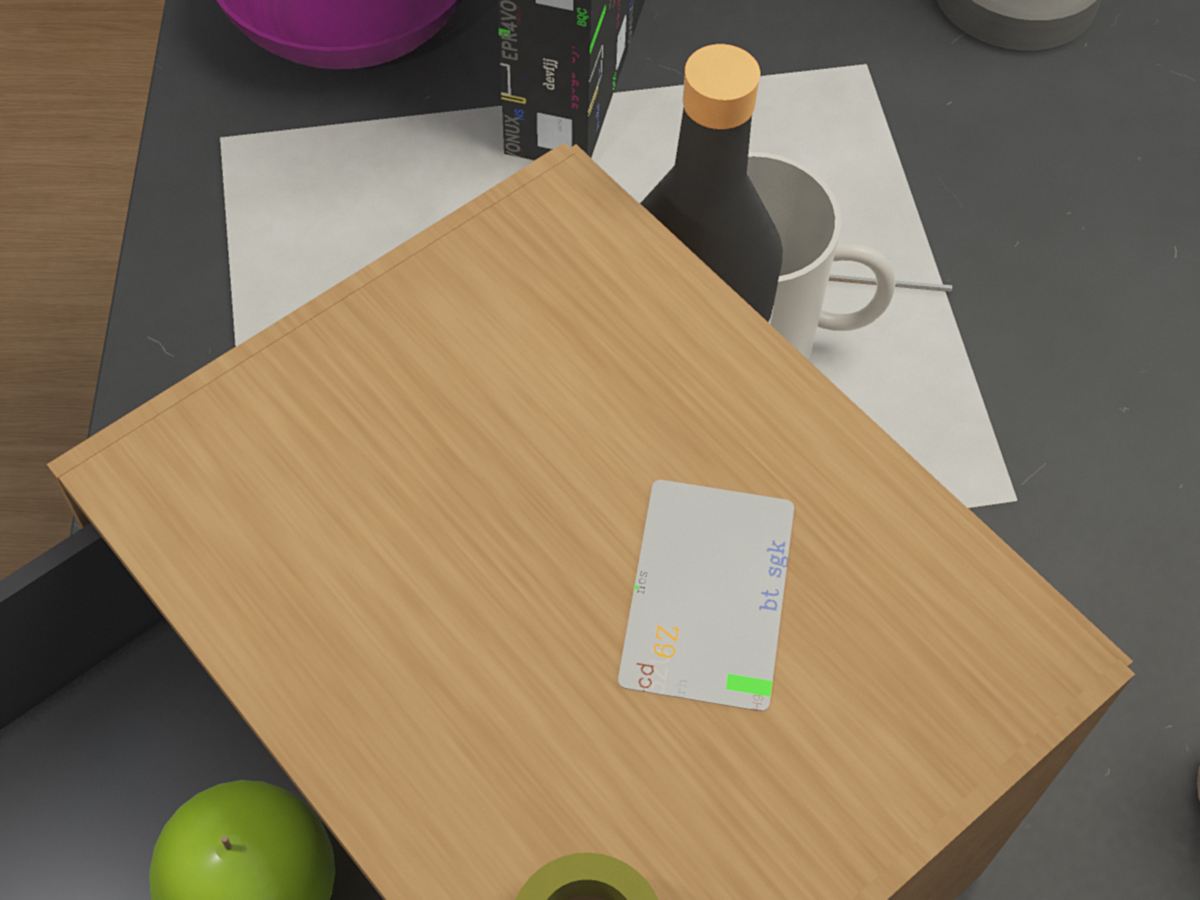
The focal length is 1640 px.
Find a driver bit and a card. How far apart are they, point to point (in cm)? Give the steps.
Driver bit: pixel (898, 283), depth ≈ 97.8 cm
Card: pixel (708, 596), depth ≈ 60.0 cm
Offset across the image ≈ 20.6 cm
Depth offset = 97.8 - 60.0 = 37.8 cm
Total distance = √(offset across the image² + depth offset²) = √(20.6² + 37.8²) = 43.0 cm
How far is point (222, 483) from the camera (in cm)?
62.0
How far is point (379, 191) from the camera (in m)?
1.009
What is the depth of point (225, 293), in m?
0.971
